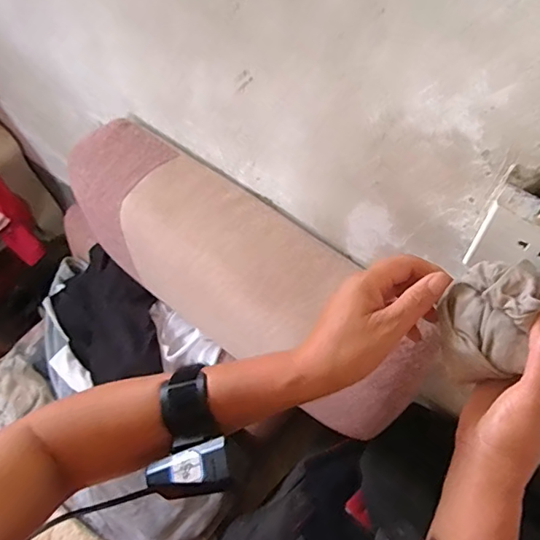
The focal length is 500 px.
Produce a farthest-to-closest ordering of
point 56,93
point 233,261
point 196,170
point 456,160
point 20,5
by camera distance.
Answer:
point 56,93, point 20,5, point 196,170, point 233,261, point 456,160

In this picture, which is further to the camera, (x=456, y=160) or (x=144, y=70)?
(x=144, y=70)

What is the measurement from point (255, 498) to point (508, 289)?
0.720 meters

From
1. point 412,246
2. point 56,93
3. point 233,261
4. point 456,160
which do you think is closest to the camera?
point 456,160

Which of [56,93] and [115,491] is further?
[56,93]

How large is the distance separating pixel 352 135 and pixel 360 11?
11.6 cm

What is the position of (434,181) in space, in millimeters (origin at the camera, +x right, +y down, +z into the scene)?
(147, -78, 435)

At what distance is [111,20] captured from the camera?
23.19 inches

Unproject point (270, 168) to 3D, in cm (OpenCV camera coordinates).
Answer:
(0.3, -12.0, 59.7)

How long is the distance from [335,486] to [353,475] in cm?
3.6

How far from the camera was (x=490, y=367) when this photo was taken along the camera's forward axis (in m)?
0.352

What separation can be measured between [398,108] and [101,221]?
0.474m

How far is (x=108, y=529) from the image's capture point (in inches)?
32.68

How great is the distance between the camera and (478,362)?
35.4 centimetres

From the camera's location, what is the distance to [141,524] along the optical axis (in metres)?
0.820

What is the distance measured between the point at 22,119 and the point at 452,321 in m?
1.106

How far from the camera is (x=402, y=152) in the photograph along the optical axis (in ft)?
1.428

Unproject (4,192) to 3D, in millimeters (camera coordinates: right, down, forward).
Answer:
(-619, -180, 1237)

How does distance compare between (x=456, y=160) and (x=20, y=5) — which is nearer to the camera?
(x=456, y=160)

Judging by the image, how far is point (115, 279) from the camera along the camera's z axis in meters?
0.884

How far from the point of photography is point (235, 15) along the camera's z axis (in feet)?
1.488

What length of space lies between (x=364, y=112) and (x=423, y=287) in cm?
16.7

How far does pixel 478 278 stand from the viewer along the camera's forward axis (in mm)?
361
